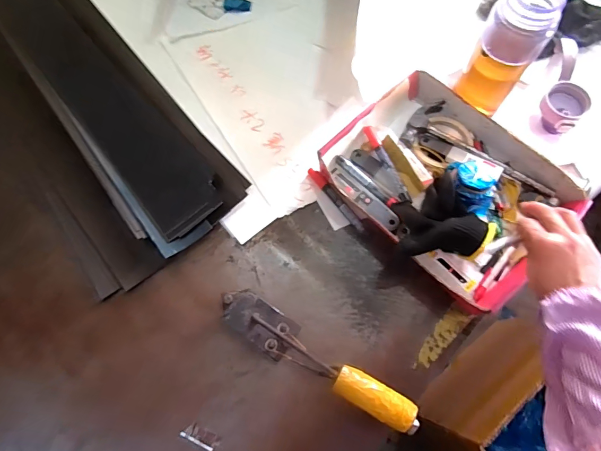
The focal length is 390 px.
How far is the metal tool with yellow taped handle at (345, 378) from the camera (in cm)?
48.6
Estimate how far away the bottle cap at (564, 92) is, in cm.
62.5
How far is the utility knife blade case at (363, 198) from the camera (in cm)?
57.9
